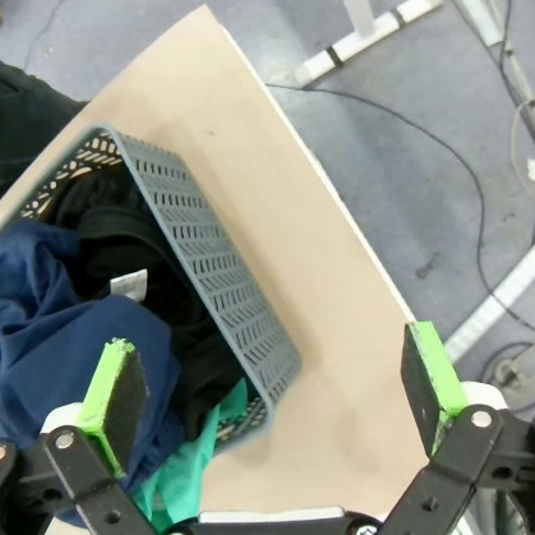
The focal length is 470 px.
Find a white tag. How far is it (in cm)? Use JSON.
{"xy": [138, 278], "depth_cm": 36.3}
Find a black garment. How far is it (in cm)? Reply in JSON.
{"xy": [101, 206], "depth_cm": 36.8}
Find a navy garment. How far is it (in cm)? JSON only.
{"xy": [33, 340], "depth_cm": 27.1}
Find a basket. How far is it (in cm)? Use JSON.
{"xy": [221, 278], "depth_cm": 40.0}
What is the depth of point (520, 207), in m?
1.173
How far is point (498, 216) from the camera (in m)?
1.194
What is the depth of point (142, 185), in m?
0.367
